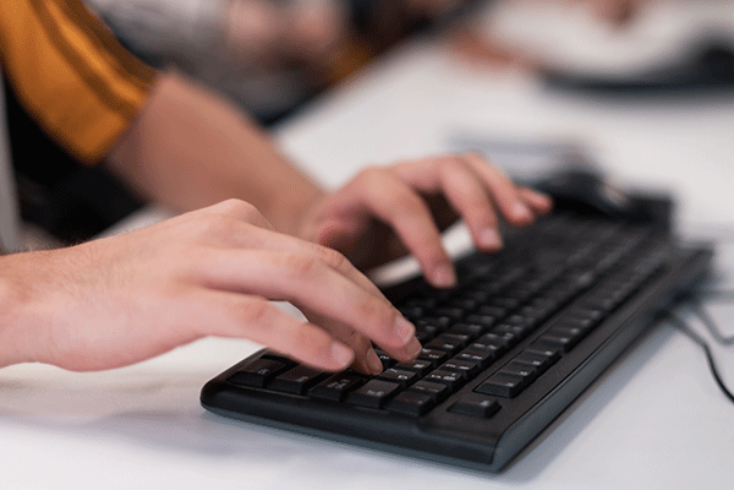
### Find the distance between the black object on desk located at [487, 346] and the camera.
26.7 in

